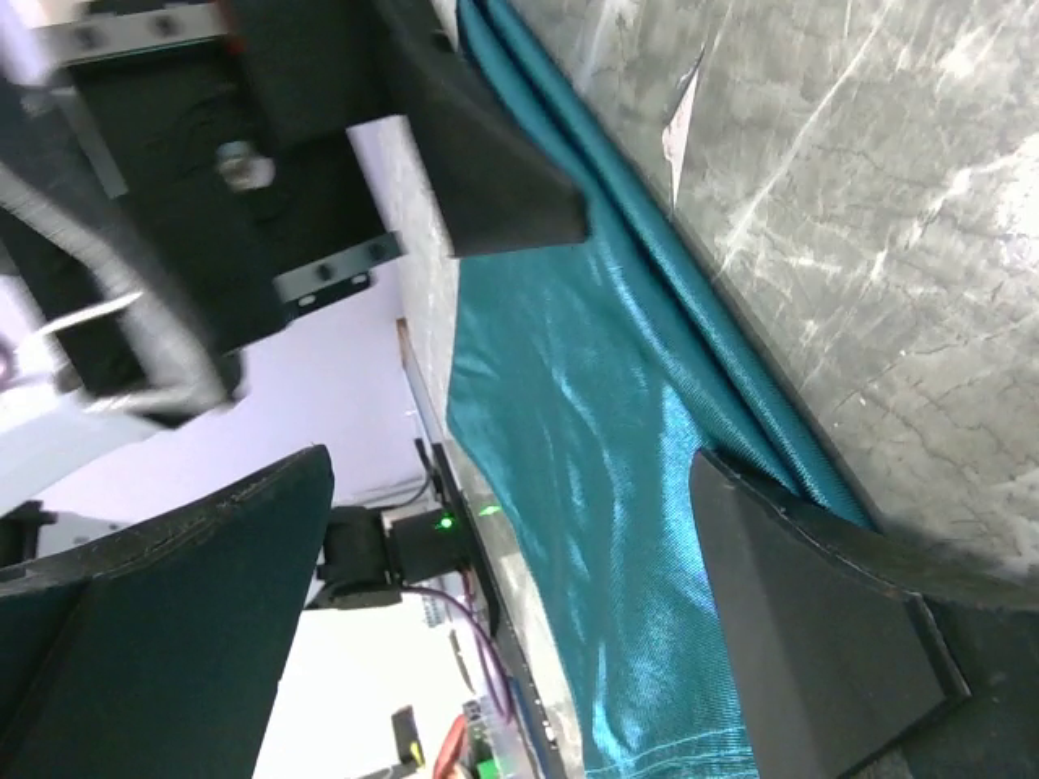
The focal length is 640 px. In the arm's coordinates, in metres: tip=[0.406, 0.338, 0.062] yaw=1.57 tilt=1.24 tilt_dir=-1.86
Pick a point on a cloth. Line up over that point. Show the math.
Cloth: at (604, 364)
Spot straight below the gripper: (666, 428)
Error right in the image ≈ -0.037 m
Error up in the image ≈ -0.004 m
Image right, in the arm's axes = (cos(yaw), sin(yaw)) = (cos(1.57), sin(1.57)) = (0.001, 1.000)
Image up, in the arm's axes = (-sin(yaw), cos(yaw)) = (-1.000, 0.001)
Move = error right * image right + error up * image up = -0.037 * (0.001, 1.000) + (-0.004) * (-1.000, 0.001) = (0.004, -0.037) m
New position = tip + move = (0.406, 0.338) + (0.004, -0.037) = (0.410, 0.301) m
Length of the move = sqrt(0.004^2 + (-0.037)^2) = 0.037 m
Lined up before the move (within 0.02 m)? 0.037 >= 0.02, so no
